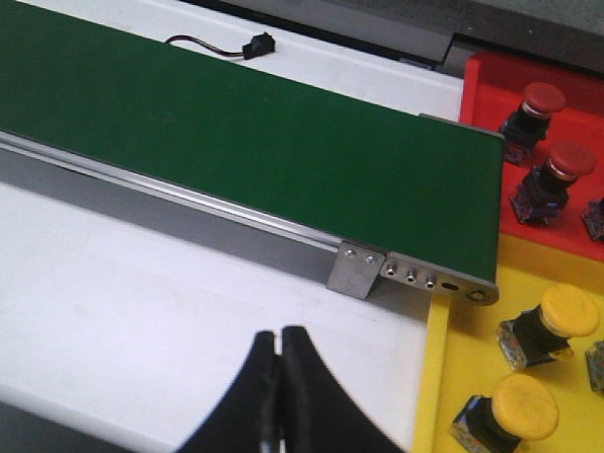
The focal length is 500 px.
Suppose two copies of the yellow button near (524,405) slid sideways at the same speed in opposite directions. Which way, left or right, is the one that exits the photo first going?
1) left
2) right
2
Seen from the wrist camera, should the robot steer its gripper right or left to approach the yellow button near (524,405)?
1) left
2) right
2
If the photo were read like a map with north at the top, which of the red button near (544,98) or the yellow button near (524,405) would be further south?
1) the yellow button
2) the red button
1
